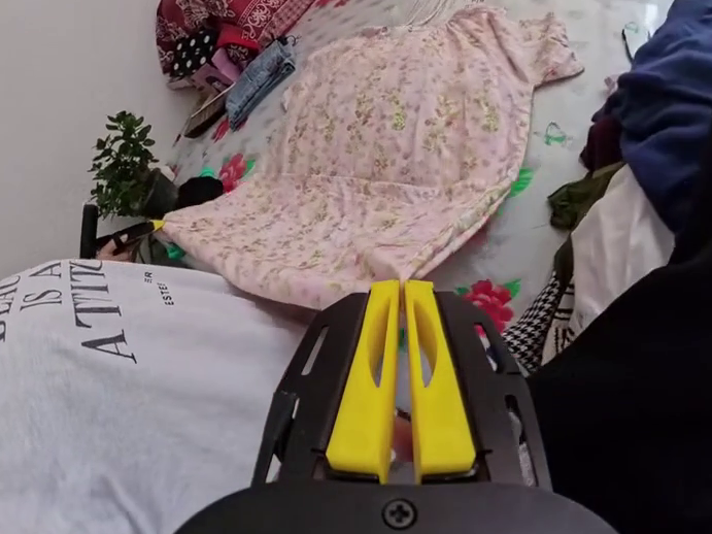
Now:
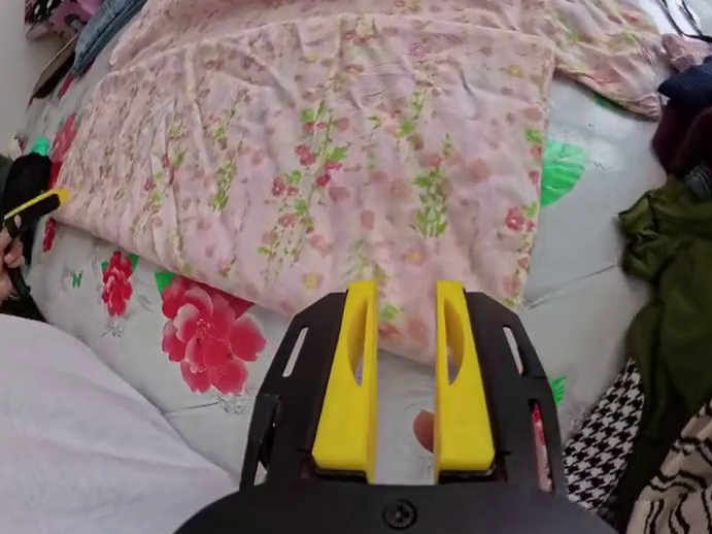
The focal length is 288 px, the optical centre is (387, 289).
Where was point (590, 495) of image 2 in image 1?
[526, 330]
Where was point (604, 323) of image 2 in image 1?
[541, 252]
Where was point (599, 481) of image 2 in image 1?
[530, 323]
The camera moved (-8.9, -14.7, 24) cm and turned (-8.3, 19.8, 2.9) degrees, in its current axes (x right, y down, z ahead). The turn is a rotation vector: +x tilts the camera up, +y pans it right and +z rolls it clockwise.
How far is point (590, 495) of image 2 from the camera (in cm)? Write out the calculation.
In image 1: (526, 330)
Lens distortion: too large to triangulate
Estimated depth ≈ 13.7 cm
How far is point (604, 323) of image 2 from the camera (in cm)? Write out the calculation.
In image 1: (541, 252)
Lens distortion: too large to triangulate
Estimated depth ≈ 18.5 cm
